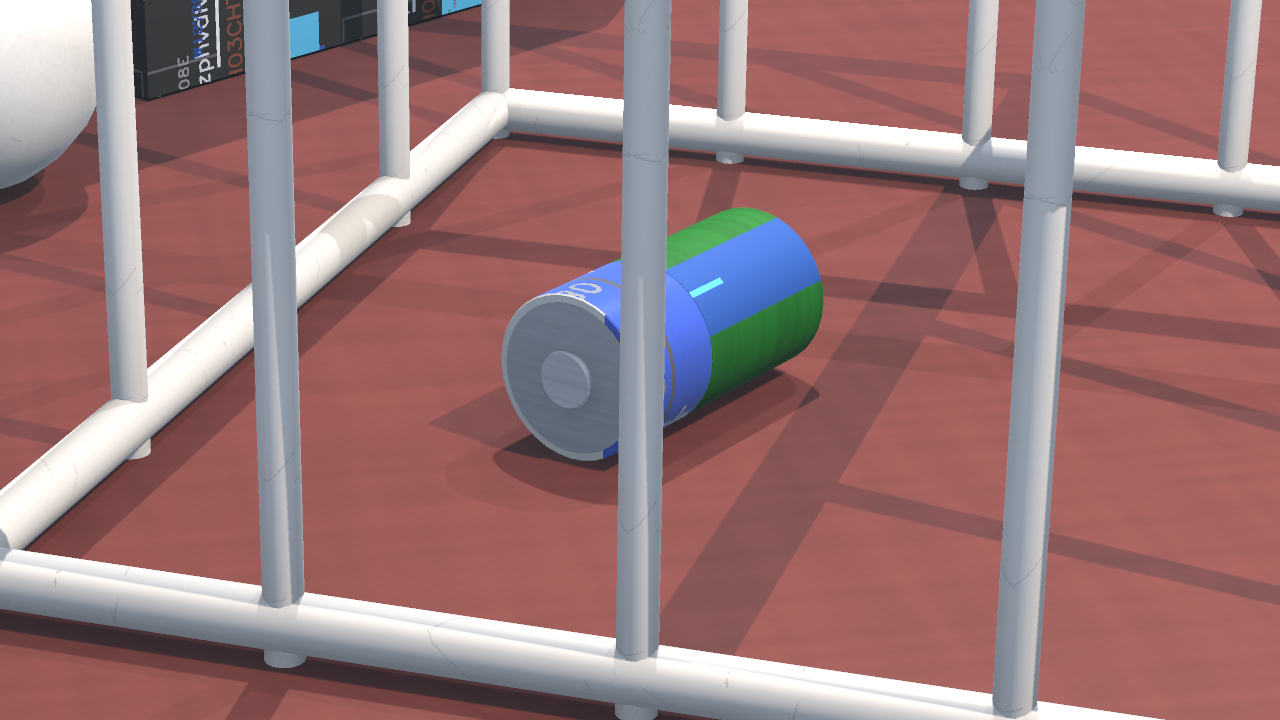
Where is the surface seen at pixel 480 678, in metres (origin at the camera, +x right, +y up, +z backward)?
(-0.020, -0.040, -0.398)

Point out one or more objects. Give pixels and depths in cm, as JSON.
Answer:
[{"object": "battery", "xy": [712, 330], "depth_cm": 47.3}]

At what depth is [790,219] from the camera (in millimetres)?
575

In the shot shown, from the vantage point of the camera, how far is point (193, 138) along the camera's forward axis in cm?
61.4

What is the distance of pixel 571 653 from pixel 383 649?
2.5cm

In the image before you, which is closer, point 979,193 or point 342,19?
point 979,193

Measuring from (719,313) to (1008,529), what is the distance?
112mm

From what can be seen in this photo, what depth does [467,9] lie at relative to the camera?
704 mm

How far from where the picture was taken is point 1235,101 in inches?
22.52

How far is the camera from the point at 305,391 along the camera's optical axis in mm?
495

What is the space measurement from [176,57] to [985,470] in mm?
235

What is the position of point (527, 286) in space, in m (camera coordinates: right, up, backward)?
(-0.019, 0.013, -0.540)

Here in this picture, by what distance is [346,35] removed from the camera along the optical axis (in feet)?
2.215

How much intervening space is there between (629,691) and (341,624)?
0.039 m

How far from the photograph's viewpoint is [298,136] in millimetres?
617

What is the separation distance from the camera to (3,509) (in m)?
0.430

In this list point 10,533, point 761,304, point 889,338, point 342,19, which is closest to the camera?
point 10,533

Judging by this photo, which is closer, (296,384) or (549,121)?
(296,384)
